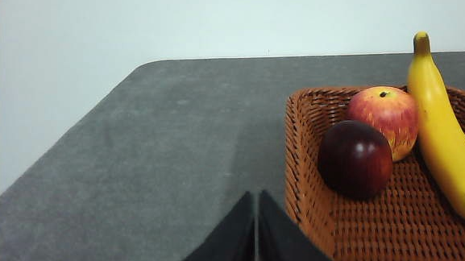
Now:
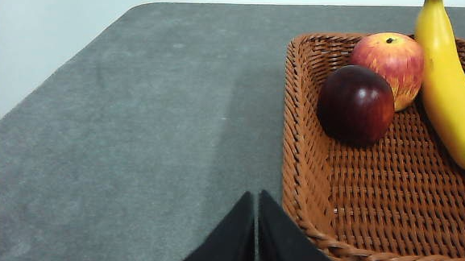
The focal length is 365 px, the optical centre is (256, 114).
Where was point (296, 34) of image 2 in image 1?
[295, 86]
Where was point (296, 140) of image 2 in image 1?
[297, 199]
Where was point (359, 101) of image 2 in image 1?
[357, 155]
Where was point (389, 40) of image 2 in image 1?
[383, 94]
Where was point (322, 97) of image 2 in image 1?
[322, 150]
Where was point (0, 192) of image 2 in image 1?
[11, 259]
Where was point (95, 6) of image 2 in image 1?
[104, 66]
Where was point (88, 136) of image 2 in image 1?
[96, 198]
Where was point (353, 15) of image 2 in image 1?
[349, 65]
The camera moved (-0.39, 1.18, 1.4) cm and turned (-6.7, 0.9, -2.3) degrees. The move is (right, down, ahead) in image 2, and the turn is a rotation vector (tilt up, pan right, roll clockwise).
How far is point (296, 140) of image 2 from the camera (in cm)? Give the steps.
Match in image 1: (297, 199)
Lens distortion: small
Without the rotation = (297, 199) rotated by (6.7, -0.9, 2.3) degrees = (288, 156)
Shift in y = 156 - 140 = 16 px
Pixels from centre = 156 - 114 = 42 px
Depth = (focal length * move down - pixels from centre * move ahead) / shift = (365 * 1.18 - 42 * 1.4) / 16 = (430.7 - 58.8) / 16 = 371.9 / 16 = 23.2 cm
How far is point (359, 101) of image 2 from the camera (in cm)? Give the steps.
Match in image 1: (357, 155)
Lens distortion: small
Without the rotation = (357, 155) rotated by (6.7, -0.9, 2.3) degrees = (349, 116)
Shift in y = 116 - 101 = 15 px
Pixels from centre = 116 - 114 = 2 px
Depth = (focal length * move down - pixels from centre * move ahead) / shift = (365 * 1.18 - 2 * 1.4) / 15 = (430.7 - 2.8) / 15 = 427.9 / 15 = 28.5 cm
